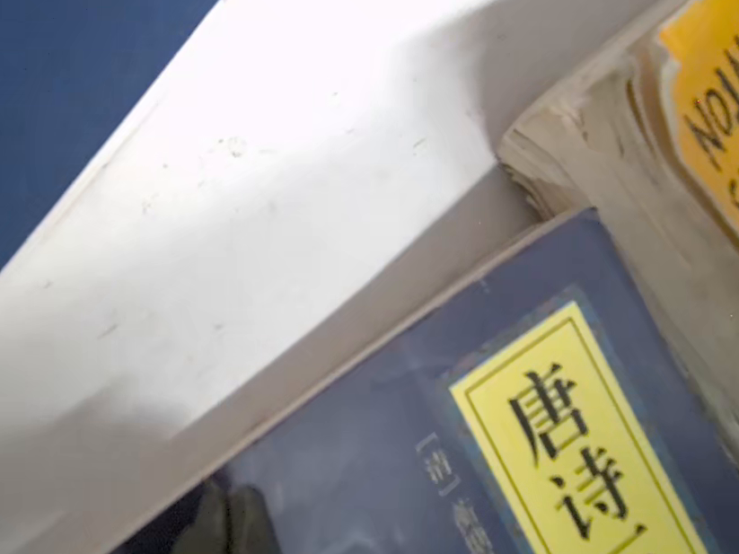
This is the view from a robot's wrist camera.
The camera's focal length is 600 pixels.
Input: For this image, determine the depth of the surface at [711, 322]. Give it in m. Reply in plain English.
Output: Somewhere near 0.138m.
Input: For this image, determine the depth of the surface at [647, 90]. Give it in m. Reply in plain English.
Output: Somewhere near 0.119m.
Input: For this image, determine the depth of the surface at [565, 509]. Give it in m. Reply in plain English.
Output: Somewhere near 0.130m.
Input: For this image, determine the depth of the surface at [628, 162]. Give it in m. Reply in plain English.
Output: Somewhere near 0.126m.
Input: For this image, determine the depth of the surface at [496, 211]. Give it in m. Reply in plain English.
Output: Somewhere near 0.139m.
